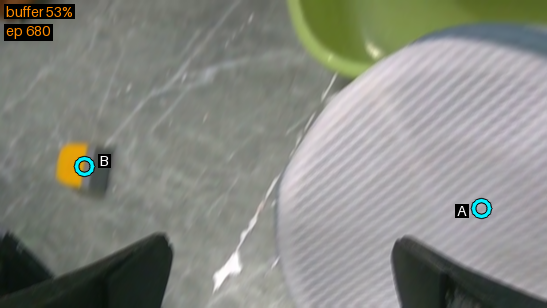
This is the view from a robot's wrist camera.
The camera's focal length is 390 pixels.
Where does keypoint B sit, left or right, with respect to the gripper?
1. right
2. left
2
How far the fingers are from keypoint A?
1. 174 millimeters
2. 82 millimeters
2
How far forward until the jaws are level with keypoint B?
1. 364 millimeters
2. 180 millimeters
2
